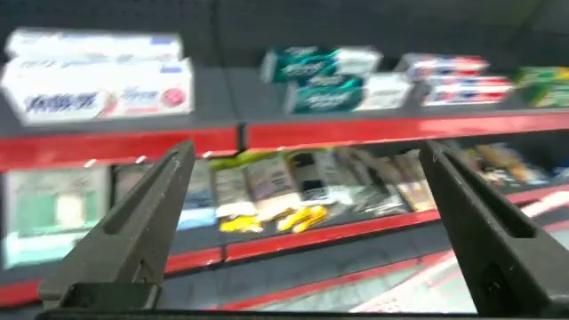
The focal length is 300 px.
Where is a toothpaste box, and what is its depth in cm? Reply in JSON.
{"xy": [58, 90], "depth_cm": 32.0}
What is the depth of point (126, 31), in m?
0.551
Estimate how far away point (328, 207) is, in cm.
78.8
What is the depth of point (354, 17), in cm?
68.9
